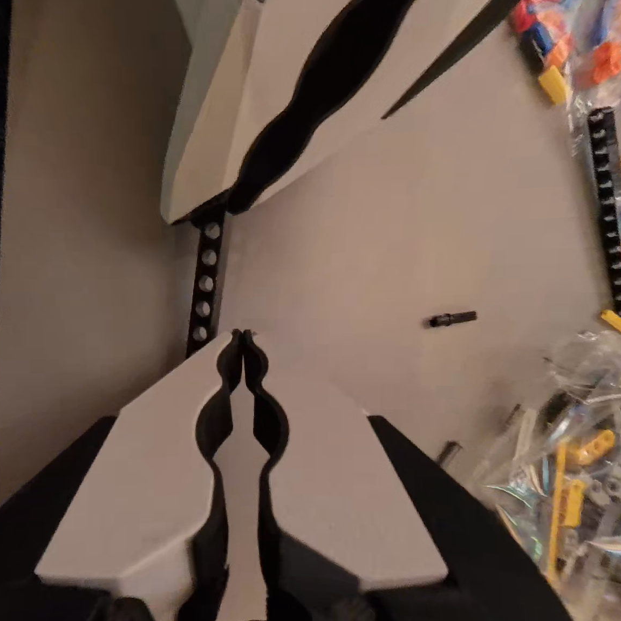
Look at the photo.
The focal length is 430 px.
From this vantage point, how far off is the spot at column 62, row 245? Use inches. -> about 5.5 in
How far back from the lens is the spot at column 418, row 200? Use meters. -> about 0.208 m
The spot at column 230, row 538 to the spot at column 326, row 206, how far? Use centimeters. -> about 13.6 cm
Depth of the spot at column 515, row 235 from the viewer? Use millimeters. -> about 230 mm
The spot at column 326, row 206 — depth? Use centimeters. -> about 18.8 cm
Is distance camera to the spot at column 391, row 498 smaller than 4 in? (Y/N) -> Y
